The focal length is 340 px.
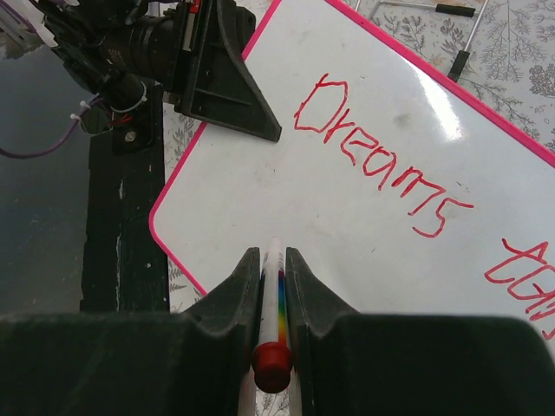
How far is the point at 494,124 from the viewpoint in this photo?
0.22 m

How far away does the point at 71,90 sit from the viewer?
0.61 metres

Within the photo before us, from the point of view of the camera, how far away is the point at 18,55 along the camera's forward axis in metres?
0.70

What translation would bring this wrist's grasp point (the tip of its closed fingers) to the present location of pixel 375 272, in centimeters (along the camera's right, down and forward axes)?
(7.4, 2.7, 10.7)

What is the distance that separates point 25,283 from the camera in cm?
46.3

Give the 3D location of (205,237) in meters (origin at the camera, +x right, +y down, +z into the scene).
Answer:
(-0.068, 0.025, 0.321)

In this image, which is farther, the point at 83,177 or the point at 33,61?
the point at 33,61

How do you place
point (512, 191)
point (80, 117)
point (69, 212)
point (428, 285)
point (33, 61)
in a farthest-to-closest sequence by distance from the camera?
1. point (33, 61)
2. point (80, 117)
3. point (69, 212)
4. point (428, 285)
5. point (512, 191)

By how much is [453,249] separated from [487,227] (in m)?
0.03

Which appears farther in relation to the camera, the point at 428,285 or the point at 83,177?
the point at 83,177

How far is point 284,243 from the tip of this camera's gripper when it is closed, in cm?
13.8

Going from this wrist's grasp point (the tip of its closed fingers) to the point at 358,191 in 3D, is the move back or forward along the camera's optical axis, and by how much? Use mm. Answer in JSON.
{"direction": "forward", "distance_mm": 108}

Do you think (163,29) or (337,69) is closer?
(337,69)

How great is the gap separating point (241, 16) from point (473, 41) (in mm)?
355

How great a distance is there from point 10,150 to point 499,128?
70.9 centimetres

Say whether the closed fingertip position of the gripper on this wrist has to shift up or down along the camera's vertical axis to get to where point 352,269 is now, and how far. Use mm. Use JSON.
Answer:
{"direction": "down", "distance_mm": 25}

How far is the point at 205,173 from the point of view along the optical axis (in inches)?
12.39

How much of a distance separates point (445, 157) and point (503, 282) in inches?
3.61

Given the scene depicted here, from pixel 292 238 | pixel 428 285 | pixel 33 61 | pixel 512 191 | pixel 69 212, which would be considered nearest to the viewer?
pixel 512 191

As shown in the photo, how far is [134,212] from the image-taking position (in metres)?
0.47

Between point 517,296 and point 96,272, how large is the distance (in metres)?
0.45

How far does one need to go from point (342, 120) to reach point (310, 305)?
0.20 m

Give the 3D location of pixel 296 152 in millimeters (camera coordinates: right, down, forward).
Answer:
(15, -48, 275)

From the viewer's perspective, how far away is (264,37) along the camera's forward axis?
0.900 ft

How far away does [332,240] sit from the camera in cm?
26.8

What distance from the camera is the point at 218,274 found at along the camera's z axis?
12.48 inches

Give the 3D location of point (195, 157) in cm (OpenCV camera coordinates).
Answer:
(-7.7, -5.1, 31.8)
